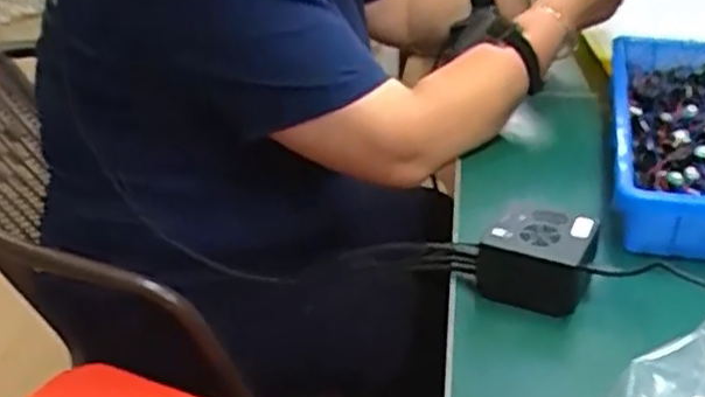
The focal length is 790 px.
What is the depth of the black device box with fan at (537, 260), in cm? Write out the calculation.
Edges: (477, 250), (590, 276)
Real size ≈ 9.1 cm
Size in pixels = √((590 - 477)² + (276 - 250)²) = 116 px
Depth = focal length · real size / size in pixels = 790 · 9.1 / 116 = 62.0 cm
